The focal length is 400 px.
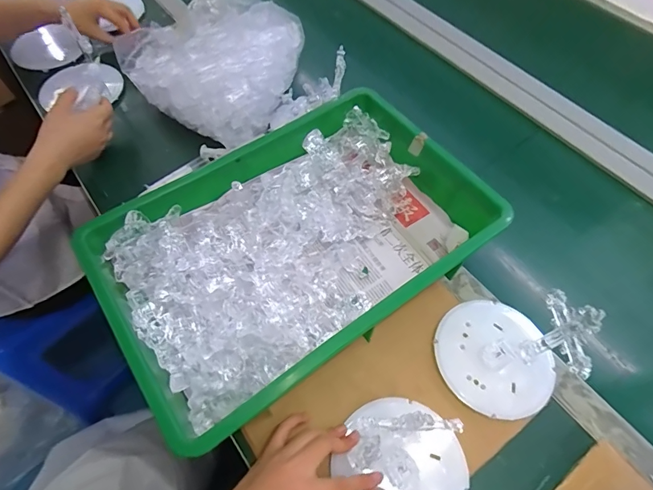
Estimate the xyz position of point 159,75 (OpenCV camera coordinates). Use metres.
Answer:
(-0.237, -0.239, 0.567)

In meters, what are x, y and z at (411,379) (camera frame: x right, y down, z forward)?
(0.094, 0.149, 0.450)

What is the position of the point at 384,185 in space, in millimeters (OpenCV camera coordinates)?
(77, -79, 540)

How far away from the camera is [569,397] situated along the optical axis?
1.468 ft

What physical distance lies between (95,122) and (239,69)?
21.5cm

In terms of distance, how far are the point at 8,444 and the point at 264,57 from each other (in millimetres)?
1175

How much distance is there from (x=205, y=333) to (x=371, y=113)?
363 millimetres

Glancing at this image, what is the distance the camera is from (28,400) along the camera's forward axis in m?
1.06

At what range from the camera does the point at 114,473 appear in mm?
641

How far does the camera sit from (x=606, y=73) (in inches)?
41.71

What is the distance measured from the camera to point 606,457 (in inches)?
16.41

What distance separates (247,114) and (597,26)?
1.00 m

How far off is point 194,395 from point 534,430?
34.6 centimetres

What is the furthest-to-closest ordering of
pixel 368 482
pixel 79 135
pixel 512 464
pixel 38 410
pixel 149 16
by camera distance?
pixel 38 410
pixel 149 16
pixel 79 135
pixel 512 464
pixel 368 482

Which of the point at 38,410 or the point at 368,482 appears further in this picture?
the point at 38,410

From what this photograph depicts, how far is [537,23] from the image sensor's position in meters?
1.18

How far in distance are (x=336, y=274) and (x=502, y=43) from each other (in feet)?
3.87

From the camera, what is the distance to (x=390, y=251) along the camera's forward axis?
0.53 meters

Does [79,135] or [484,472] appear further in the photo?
[79,135]

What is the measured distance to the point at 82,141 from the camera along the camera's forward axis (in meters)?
0.54

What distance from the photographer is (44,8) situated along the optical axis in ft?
2.25

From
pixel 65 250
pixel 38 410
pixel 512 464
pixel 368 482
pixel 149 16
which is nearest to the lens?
pixel 368 482

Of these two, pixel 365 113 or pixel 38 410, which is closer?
pixel 365 113
